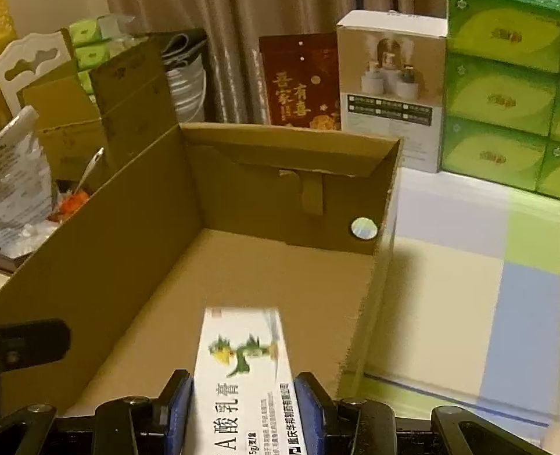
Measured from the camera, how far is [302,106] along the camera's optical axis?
0.553 m

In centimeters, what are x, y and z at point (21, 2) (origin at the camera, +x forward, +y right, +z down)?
(127.1, -93.6, -89.0)

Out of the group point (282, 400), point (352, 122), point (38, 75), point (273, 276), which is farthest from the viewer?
point (38, 75)

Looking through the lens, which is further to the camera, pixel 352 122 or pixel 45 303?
pixel 352 122

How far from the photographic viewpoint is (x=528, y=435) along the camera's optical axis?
25.2 cm

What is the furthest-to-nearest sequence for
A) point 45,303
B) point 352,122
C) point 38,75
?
point 38,75
point 352,122
point 45,303

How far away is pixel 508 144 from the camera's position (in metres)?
0.466

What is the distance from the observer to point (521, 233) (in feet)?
1.400

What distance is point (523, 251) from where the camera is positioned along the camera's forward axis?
1.324ft

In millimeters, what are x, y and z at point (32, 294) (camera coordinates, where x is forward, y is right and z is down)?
(249, -162, 41)

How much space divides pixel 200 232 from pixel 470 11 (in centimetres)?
38.0

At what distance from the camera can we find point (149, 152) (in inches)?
13.98

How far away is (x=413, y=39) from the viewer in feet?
1.455

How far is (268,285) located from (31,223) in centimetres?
78.4

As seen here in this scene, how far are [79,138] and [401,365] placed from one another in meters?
0.982

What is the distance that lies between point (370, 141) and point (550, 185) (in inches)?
11.61

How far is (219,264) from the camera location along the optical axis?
419mm

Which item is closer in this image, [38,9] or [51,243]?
[51,243]

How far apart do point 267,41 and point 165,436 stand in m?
0.497

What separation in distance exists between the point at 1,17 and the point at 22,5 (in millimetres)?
271

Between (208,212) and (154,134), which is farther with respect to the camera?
(154,134)

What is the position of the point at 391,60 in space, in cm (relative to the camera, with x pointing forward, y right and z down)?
(47.2, 13.2, -19.6)

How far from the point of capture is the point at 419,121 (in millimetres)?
500
